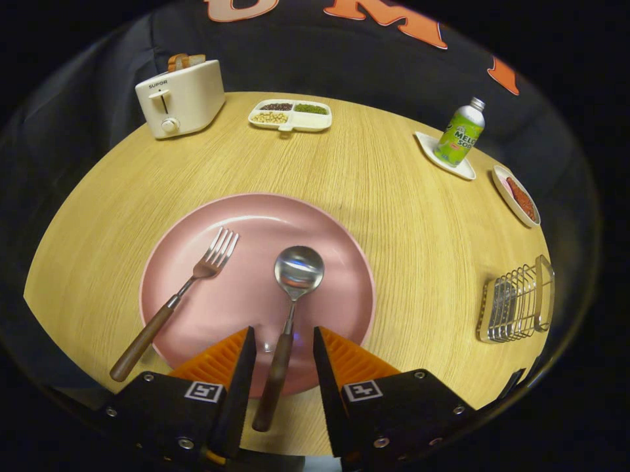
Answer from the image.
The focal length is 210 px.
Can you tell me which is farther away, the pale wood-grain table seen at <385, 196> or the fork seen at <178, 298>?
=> pale wood-grain table
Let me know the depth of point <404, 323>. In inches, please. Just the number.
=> 7.5
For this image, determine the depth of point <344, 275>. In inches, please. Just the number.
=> 7.7
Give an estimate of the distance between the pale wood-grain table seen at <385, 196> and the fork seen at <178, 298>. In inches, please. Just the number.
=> 11.1
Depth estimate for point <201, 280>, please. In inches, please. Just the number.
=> 7.1
